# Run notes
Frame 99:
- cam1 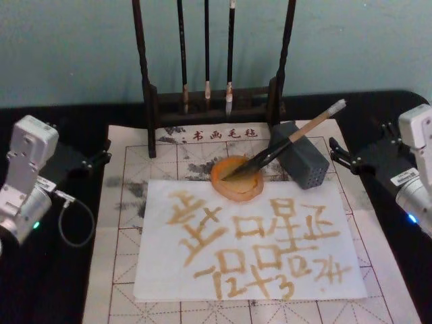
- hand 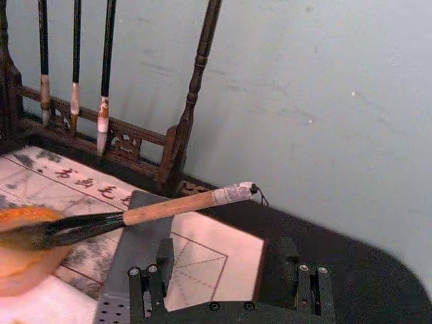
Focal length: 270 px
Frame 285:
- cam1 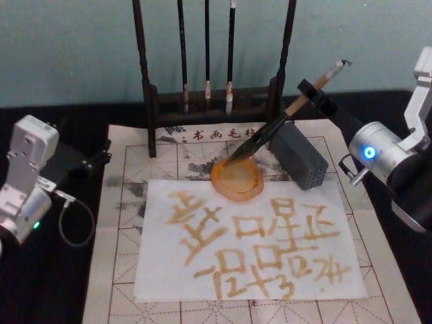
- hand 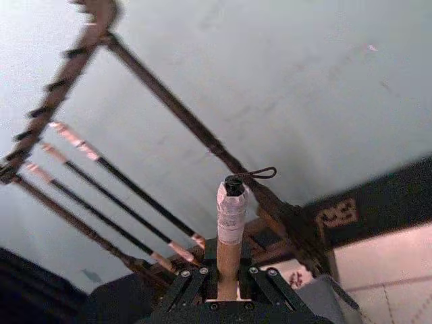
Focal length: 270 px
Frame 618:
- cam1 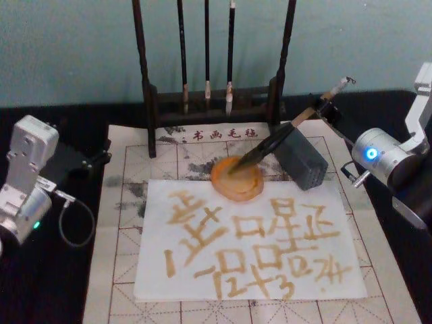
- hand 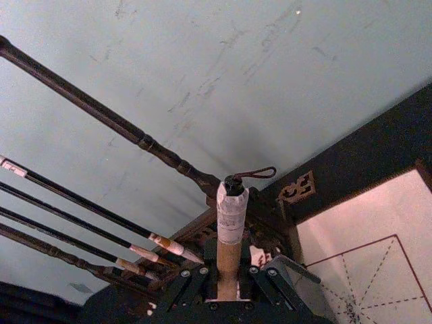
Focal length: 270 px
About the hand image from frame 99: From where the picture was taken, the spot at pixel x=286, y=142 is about 15.7 inches away.
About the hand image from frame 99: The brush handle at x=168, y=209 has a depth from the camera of 8.7 inches.
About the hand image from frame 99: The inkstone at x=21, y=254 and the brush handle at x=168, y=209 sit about 5.5 inches from each other.
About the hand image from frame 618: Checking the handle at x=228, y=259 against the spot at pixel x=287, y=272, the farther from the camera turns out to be the spot at pixel x=287, y=272.
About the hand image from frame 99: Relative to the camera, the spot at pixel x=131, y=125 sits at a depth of 12.8 inches.
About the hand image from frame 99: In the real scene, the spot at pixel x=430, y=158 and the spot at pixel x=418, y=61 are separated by 5.1 inches, point to point.
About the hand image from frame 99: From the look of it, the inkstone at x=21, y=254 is 9.2 inches from the camera.
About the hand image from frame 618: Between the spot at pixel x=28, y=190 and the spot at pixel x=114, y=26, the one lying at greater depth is the spot at pixel x=28, y=190.
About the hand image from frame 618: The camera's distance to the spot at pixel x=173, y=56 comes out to 11.3 inches.
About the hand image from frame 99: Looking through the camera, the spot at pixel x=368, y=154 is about 14.6 inches away.
